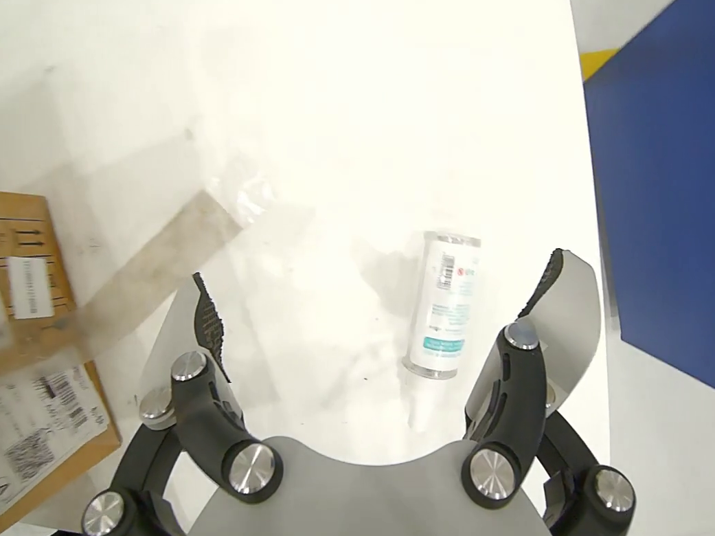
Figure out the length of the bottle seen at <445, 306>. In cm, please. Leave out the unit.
9
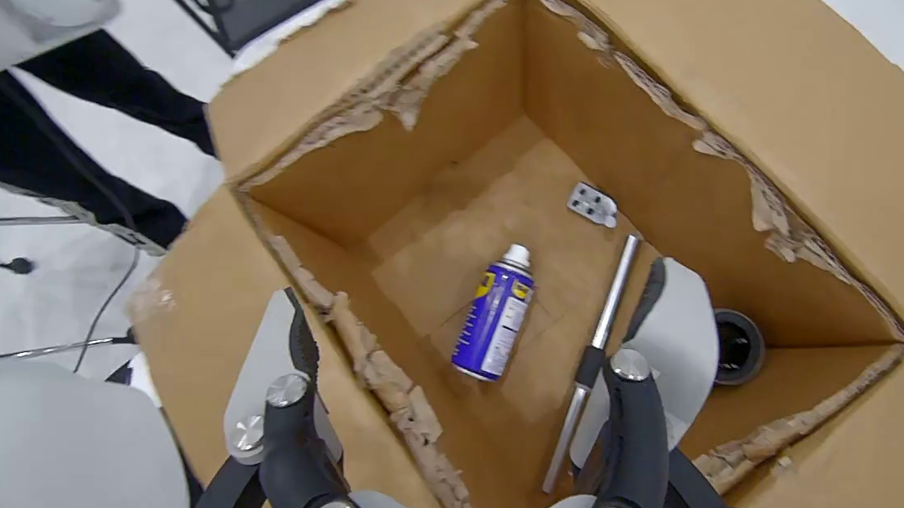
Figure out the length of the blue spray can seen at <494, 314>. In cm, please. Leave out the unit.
11
